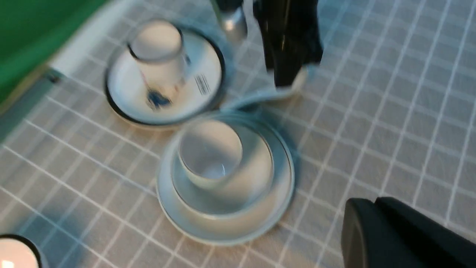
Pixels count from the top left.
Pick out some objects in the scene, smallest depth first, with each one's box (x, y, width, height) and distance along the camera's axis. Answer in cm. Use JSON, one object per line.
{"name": "white bowl", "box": [0, 234, 48, 34], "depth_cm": 38.8}
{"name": "white bowl", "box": [178, 120, 64, 69], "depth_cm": 40.9}
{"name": "white plate", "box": [157, 112, 138, 133], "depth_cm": 41.4}
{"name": "white plate", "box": [171, 124, 103, 94], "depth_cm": 43.8}
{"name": "white cup", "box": [128, 19, 59, 89], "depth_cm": 48.7}
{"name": "white plate", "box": [105, 27, 120, 99], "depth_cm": 53.2}

